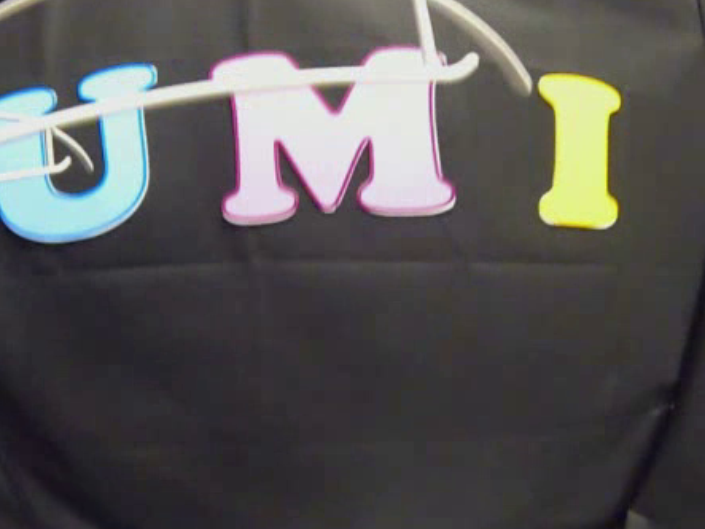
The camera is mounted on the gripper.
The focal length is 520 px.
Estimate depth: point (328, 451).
79.7 centimetres
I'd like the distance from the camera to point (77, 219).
70.0 centimetres
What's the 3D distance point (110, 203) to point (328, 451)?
57.7 centimetres
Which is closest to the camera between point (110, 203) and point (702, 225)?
point (110, 203)
